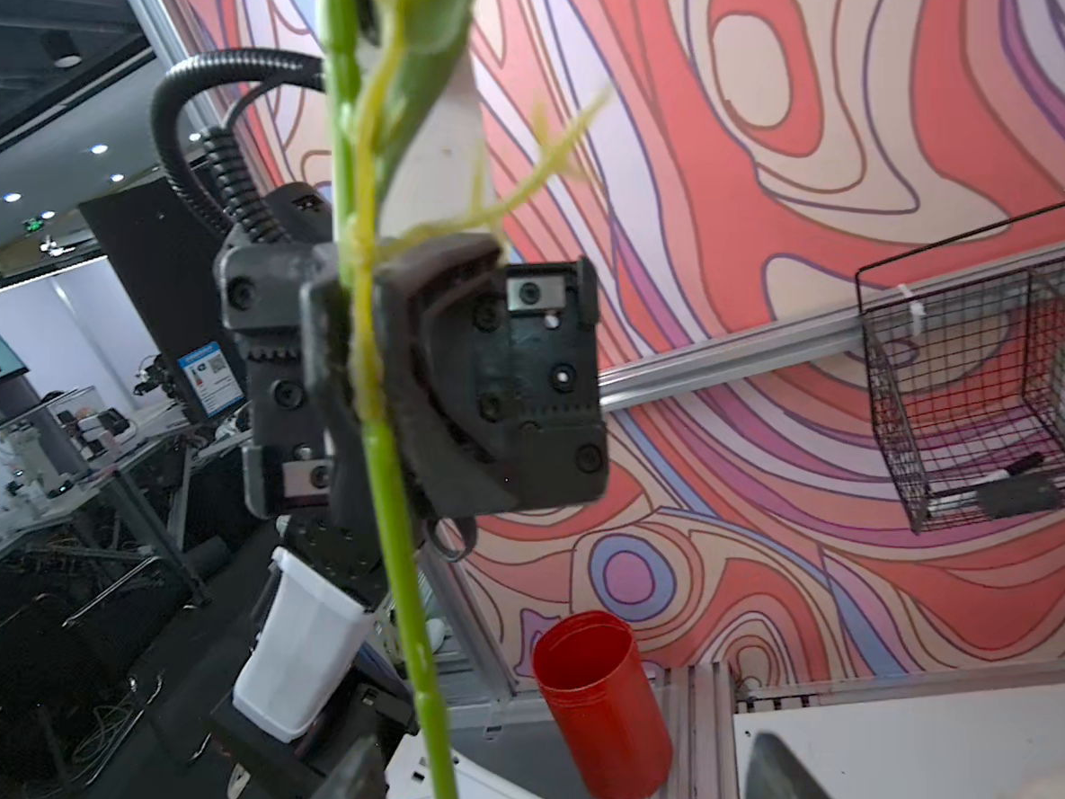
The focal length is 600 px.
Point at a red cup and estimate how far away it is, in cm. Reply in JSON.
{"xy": [599, 686], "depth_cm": 56.7}
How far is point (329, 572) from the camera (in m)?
0.292
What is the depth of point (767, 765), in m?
0.086
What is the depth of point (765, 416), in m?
0.589
